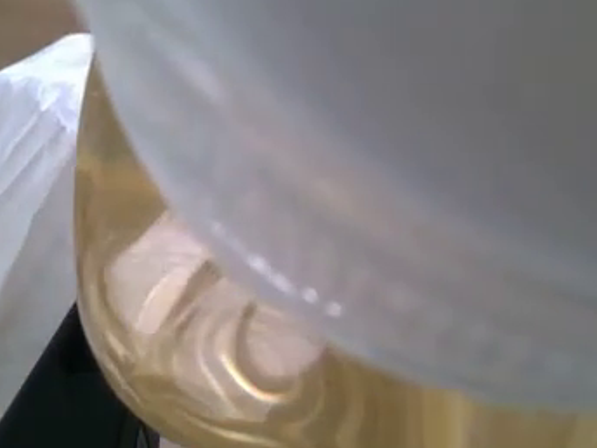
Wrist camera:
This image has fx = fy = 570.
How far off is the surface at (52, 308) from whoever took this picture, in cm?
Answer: ~42.2cm
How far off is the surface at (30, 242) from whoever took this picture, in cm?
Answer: ~43.9cm
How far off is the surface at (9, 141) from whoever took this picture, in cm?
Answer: ~40.9cm
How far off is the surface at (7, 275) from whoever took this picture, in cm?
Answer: ~42.9cm
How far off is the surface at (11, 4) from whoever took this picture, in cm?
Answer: ~65.0cm
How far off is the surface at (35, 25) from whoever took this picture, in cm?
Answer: ~61.9cm
